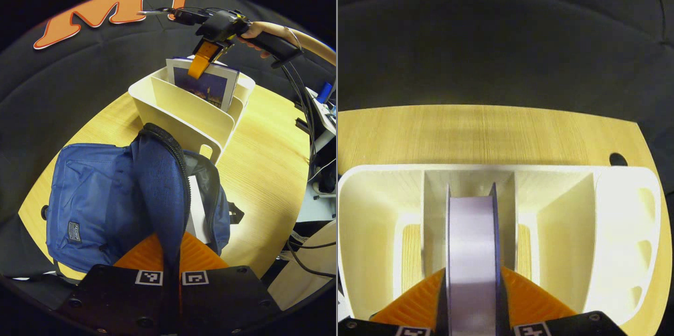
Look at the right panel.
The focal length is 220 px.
The distance between the camera and the dark-covered book at (473, 269) comes out to 11 centimeters.
The distance between the lens and pixel (436, 40) is 24 centimeters.
As the crow flies, pixel (508, 284) to pixel (554, 31) is 34 centimeters.
With pixel (464, 65) set to zero depth, pixel (446, 146) sits at 8 centimeters.
